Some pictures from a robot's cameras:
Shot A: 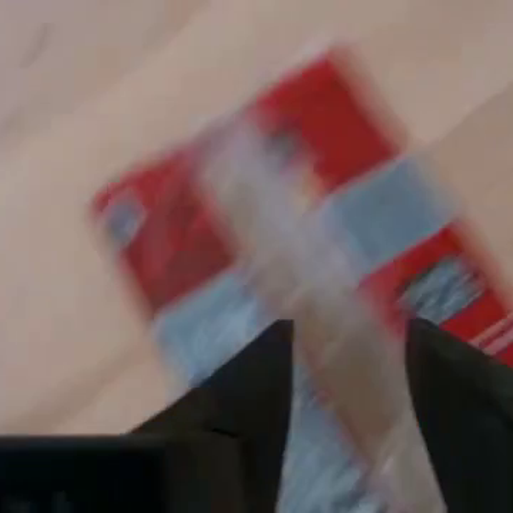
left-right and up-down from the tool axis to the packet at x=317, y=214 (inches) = left by 0.3 and up by 0.7
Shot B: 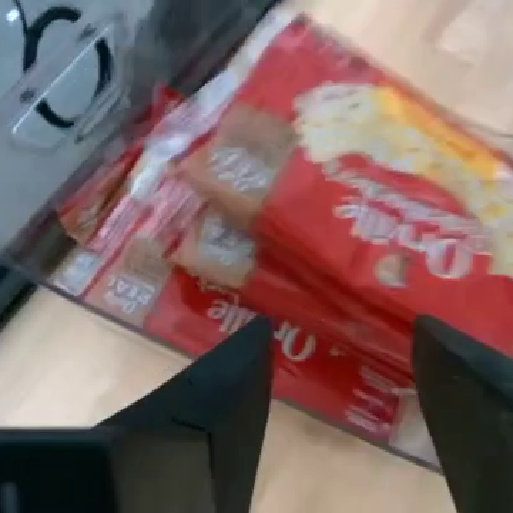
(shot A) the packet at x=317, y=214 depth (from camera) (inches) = 6.1
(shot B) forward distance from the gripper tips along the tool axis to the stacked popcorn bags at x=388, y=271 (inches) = 2.1
